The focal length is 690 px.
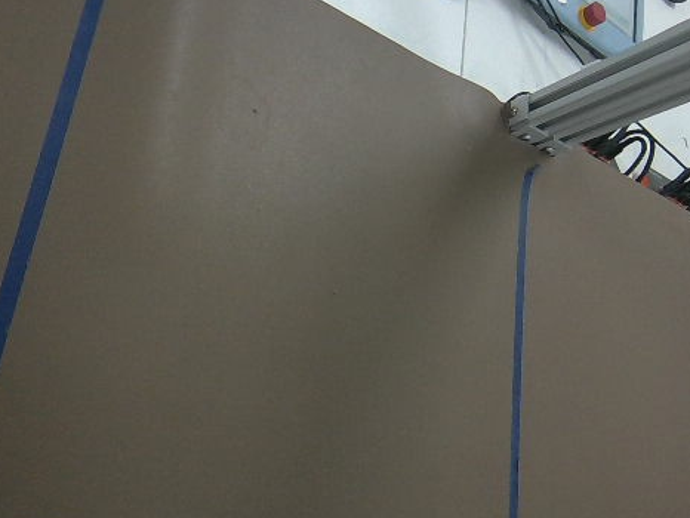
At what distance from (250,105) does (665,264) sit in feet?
1.670

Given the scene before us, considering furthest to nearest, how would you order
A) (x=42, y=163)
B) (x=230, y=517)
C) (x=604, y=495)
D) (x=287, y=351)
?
(x=604, y=495) → (x=287, y=351) → (x=230, y=517) → (x=42, y=163)

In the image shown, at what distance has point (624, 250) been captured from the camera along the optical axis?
2.330ft

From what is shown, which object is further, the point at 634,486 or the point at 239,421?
the point at 634,486

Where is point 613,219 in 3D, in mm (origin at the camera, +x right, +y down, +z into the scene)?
(273, -40, 710)

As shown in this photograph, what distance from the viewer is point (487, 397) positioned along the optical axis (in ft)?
1.819

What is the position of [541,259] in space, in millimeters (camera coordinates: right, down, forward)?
(177, 1, 628)

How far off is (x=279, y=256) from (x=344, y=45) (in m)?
0.186

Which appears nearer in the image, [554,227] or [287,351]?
[287,351]

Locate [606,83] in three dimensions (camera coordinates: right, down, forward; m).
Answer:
(0.207, -0.139, 0.552)

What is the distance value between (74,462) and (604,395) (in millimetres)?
476

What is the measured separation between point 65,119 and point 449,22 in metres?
0.512

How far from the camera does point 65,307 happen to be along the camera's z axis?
0.375 meters

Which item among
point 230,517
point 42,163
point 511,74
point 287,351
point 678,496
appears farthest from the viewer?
point 511,74

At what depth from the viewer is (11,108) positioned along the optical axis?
37.7 cm

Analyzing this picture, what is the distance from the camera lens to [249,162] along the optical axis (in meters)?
0.464

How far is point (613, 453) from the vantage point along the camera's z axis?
636mm

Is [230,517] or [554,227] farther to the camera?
[554,227]

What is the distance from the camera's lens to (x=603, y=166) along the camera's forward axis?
0.717 meters

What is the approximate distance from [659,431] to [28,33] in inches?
25.40

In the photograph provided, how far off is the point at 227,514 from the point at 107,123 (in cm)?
24.4

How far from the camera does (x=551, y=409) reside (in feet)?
1.957

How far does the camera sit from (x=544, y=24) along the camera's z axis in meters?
0.889
